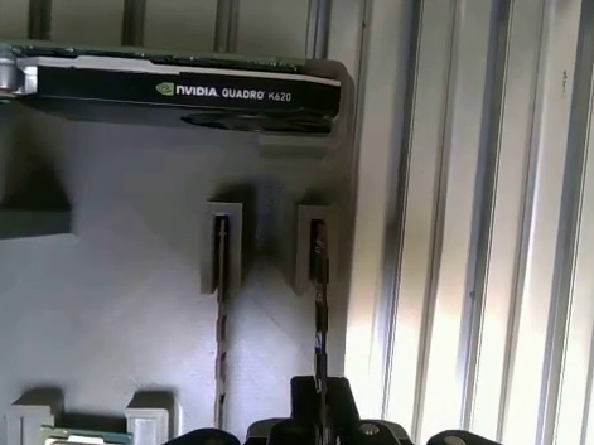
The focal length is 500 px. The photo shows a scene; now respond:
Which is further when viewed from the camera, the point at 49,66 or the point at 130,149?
the point at 130,149

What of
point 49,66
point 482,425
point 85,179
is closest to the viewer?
point 49,66

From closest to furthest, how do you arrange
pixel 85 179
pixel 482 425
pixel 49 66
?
pixel 49 66, pixel 85 179, pixel 482 425

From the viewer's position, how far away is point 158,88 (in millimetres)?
135

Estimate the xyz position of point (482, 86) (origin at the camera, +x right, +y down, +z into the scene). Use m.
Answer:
(0.080, -0.059, 0.218)

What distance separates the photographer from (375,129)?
8.47 inches

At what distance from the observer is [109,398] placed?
207mm

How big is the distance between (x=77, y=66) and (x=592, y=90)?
21.0cm

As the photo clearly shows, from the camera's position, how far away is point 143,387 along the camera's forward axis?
0.208 m

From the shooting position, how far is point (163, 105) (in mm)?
137

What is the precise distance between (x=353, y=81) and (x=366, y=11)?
0.097 feet

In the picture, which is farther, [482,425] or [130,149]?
[482,425]

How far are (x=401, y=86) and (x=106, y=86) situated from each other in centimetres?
12.8

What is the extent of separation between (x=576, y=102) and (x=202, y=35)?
165 mm

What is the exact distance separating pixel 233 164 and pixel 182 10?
0.223ft

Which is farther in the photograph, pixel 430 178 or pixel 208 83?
pixel 430 178

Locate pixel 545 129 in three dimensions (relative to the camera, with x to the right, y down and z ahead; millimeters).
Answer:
(109, -41, 221)

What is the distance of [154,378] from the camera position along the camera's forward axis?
20.8 cm

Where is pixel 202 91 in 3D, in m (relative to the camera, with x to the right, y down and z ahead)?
(-0.026, -0.036, 0.136)

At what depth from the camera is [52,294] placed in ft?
0.667

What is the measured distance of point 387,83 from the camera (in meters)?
0.215

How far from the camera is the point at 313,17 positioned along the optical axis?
212mm
